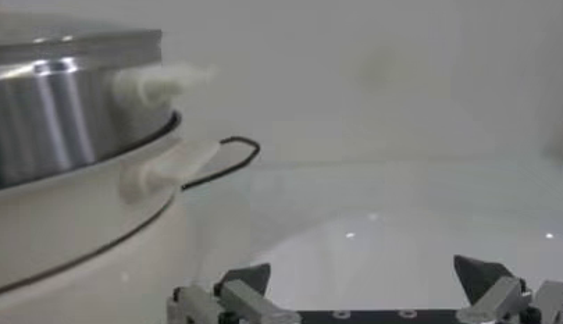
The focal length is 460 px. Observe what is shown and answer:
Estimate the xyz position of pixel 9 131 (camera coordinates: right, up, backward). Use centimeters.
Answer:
(-14.2, 1.6, -26.1)

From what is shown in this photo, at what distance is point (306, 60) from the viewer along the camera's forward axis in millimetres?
662

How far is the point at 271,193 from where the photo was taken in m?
0.61

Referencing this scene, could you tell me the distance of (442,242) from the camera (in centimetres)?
43.7

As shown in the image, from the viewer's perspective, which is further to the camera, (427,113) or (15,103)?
(427,113)

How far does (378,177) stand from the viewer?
2.061 feet

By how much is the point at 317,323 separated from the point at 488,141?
61.2 cm

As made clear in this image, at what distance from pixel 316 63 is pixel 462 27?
8.53 inches

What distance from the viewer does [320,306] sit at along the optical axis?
14.48 inches

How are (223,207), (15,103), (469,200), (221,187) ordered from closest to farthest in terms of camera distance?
(15,103) < (469,200) < (223,207) < (221,187)

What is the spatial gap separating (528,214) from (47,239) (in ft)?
1.50

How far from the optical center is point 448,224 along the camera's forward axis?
473mm

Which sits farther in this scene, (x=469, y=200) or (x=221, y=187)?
(x=221, y=187)

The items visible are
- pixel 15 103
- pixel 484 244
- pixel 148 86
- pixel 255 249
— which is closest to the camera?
pixel 15 103

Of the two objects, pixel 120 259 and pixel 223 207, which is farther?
pixel 223 207

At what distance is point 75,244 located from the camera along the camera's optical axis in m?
0.30

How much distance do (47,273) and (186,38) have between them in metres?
0.45

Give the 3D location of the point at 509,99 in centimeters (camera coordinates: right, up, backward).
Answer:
(34.6, 9.5, -65.6)

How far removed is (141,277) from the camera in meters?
0.34

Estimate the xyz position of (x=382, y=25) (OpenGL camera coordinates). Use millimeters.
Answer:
(145, 194, -638)

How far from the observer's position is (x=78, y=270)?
0.31m

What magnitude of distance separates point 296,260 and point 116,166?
18.4 cm

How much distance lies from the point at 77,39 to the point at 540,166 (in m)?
0.59
